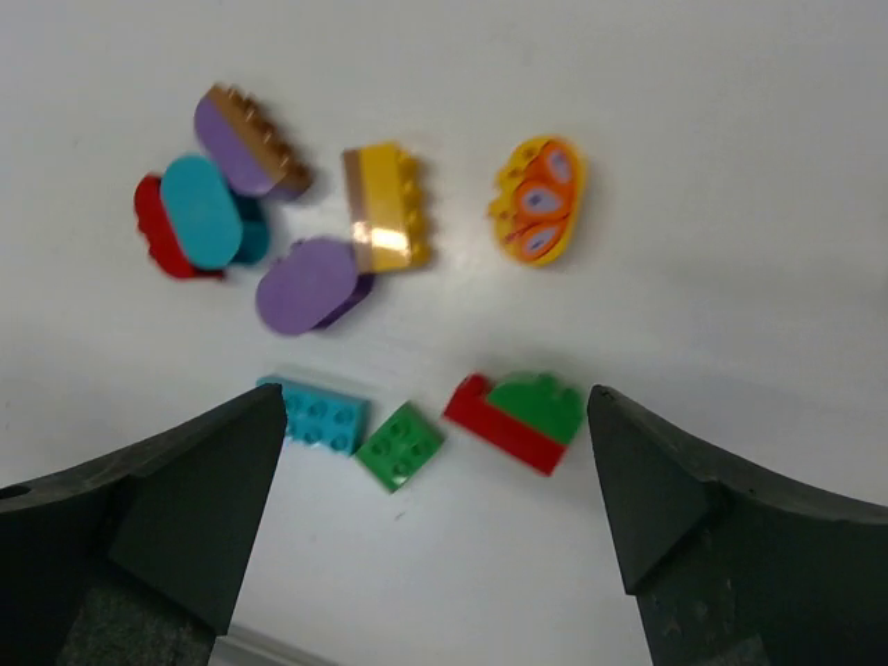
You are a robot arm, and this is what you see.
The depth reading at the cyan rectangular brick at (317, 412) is 31 centimetres.
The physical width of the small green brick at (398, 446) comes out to 4 centimetres.
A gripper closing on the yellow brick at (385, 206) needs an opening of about 3 centimetres.
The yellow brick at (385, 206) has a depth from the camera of 28 centimetres.
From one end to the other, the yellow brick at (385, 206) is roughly 6 centimetres.
